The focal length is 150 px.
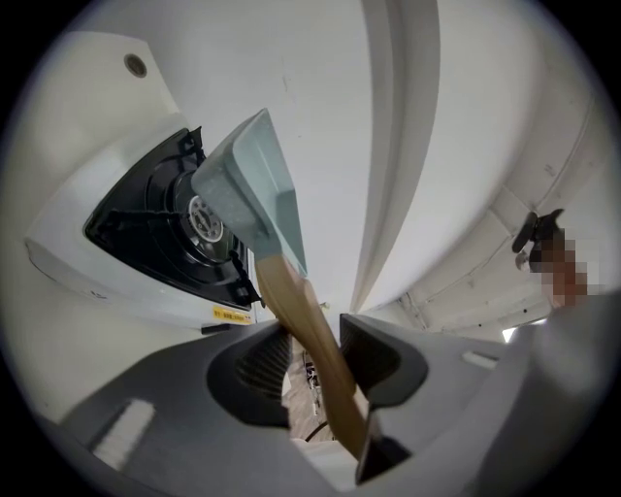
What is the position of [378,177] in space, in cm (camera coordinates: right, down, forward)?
(33.1, -34.4, 64.1)

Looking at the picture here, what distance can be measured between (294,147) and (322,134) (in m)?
0.110

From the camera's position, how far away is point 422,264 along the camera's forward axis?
5.218 feet

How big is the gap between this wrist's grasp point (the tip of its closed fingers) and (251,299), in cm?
13.5

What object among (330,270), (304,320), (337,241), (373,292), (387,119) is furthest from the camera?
(373,292)

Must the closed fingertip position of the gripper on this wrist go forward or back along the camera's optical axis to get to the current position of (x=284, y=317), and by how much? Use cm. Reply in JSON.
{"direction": "back", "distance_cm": 3.2}

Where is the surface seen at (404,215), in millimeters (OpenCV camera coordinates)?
(485, -168, 683)

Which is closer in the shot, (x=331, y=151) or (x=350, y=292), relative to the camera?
(x=331, y=151)

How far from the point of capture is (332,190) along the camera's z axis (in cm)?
64.6

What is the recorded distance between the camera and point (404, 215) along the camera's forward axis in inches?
26.95

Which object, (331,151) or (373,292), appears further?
(373,292)

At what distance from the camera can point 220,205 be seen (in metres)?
0.077

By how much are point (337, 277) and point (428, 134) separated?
1.278 meters

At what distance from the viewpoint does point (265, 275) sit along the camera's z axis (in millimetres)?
79

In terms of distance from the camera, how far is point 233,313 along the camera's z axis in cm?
16.6

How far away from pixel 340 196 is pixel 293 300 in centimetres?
68.0

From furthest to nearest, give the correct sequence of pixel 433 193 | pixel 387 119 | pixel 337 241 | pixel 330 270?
pixel 330 270, pixel 337 241, pixel 433 193, pixel 387 119

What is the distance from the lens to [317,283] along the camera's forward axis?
141.9 centimetres

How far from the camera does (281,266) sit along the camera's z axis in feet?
0.262

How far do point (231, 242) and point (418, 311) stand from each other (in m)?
4.245

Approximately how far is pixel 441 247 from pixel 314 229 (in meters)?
1.508

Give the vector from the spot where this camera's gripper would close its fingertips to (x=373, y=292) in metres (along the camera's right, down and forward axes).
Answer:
(0.787, 0.535, 1.653)

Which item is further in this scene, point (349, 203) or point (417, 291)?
point (417, 291)

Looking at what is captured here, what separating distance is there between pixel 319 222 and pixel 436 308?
336.4 cm

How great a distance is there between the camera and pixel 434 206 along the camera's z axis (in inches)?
26.37

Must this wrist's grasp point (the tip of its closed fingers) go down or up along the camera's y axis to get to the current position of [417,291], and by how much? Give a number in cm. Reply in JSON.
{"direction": "down", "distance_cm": 99.6}

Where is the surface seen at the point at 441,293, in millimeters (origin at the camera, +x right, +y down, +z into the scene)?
(2513, 897, 2201)
